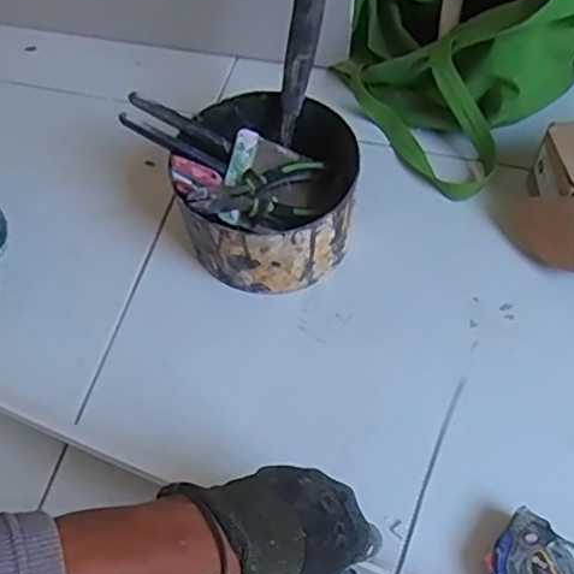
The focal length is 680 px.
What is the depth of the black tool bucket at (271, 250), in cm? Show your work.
Opposite edges: (266, 91), (266, 293)
True size: about 19.7 cm
Apparent size = 293 - 91 = 202 px
Distance = focal length * true size / apparent size = 680 * 19.7 / 202 = 66.3 cm
